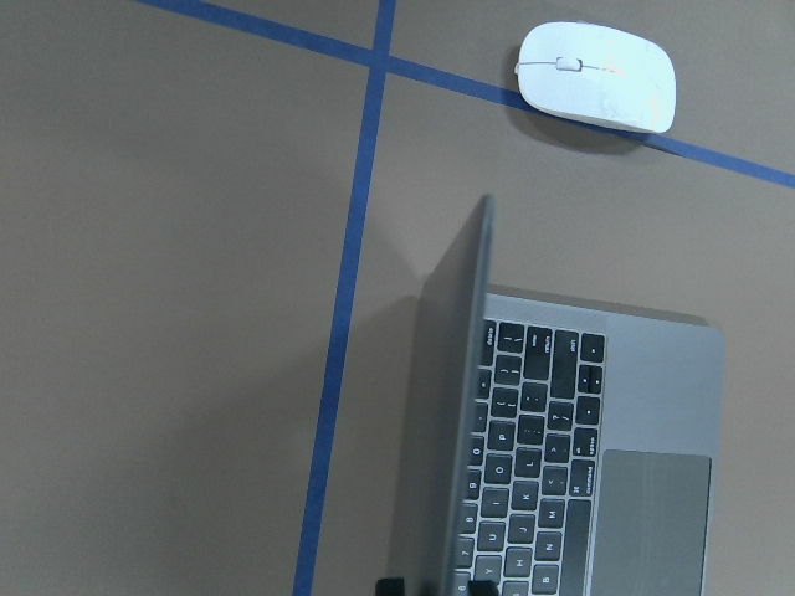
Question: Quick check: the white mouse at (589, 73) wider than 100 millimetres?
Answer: Nope.

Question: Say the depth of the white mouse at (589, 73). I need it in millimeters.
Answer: 339 millimetres.

